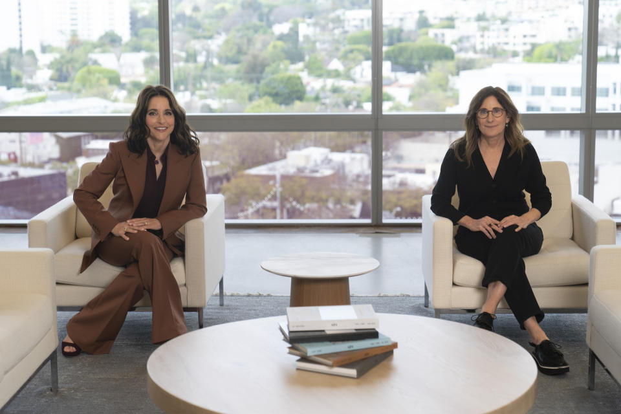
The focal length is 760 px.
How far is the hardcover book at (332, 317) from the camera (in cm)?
237.3
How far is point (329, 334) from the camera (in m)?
2.336
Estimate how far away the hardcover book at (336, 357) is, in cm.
226.8
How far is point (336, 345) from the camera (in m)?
2.307
